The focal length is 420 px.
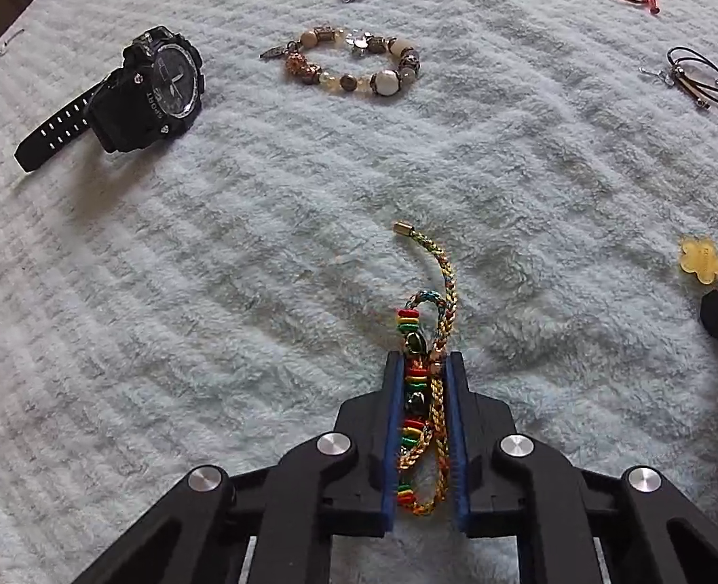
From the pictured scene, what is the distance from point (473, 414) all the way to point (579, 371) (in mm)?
46

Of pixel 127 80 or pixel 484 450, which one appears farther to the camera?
pixel 127 80

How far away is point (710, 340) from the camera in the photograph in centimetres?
10.7

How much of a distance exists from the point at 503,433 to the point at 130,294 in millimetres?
138

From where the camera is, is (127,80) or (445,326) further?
(127,80)

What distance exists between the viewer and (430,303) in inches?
5.09

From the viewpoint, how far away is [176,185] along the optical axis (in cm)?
16.5

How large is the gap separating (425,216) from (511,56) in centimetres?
10.6

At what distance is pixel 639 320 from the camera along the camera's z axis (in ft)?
0.377

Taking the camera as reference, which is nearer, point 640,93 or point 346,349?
point 346,349

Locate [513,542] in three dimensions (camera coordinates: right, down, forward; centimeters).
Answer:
(4.0, 7.2, 9.7)

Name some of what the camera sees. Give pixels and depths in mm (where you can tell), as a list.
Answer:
- black watch [146, 96]: 154 mm
- small gold cap [402, 228]: 140 mm
- flower [700, 257]: 119 mm
- beaded bracelet [352, 64]

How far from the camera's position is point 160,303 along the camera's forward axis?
142mm

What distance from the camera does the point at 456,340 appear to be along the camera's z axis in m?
0.123

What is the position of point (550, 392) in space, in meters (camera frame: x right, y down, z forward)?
(0.056, 0.031, 0.112)

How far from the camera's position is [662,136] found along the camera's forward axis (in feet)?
0.461

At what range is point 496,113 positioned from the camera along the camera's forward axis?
156mm
